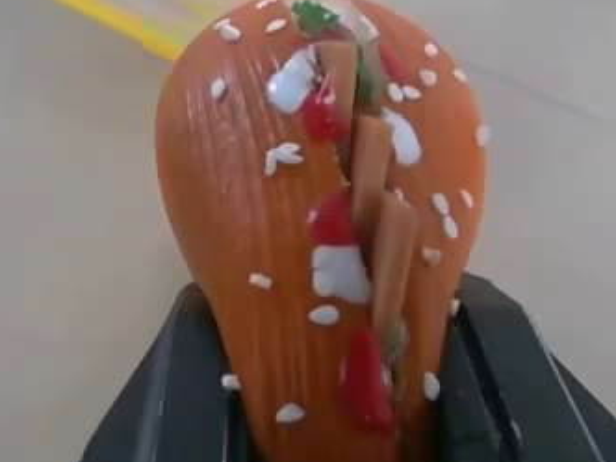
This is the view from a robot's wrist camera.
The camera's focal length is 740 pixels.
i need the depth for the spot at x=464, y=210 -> 7.5 cm.
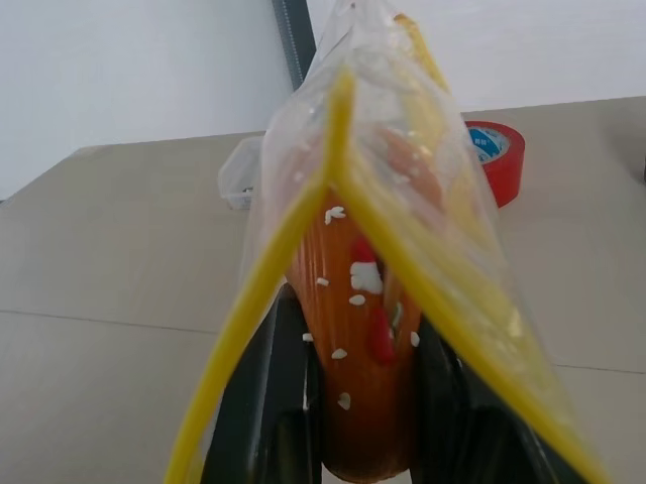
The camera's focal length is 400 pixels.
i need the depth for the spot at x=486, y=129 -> 39.6 cm.
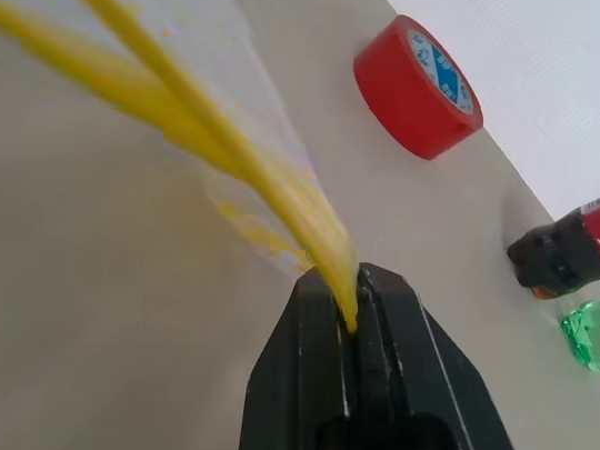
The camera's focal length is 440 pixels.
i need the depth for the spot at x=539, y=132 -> 62.4 cm.
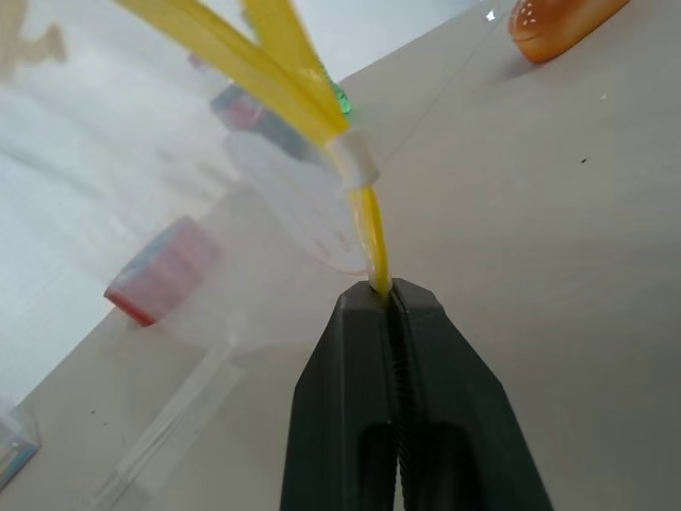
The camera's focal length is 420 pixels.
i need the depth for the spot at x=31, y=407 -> 44.0 cm.
